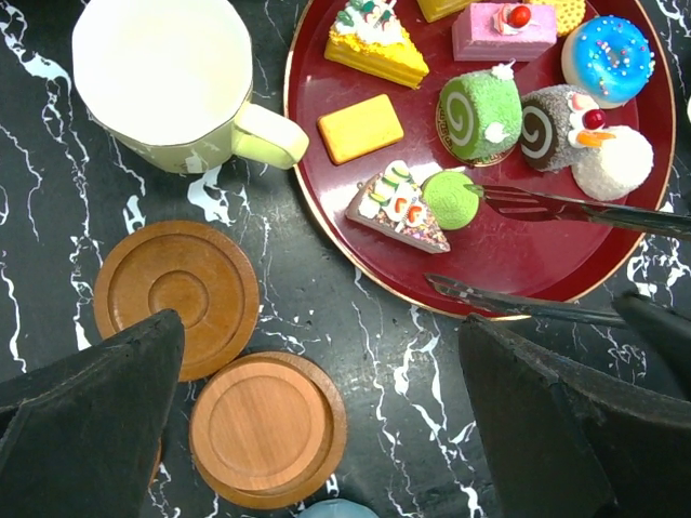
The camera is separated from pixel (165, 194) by 32.1 centimeters.
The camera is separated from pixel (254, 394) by 31.1 centimeters.
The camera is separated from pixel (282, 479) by 31.6 centimeters.
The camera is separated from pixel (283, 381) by 31.6 centimeters.
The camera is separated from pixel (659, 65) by 37.1 centimeters.
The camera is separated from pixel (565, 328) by 37.7 centimeters.
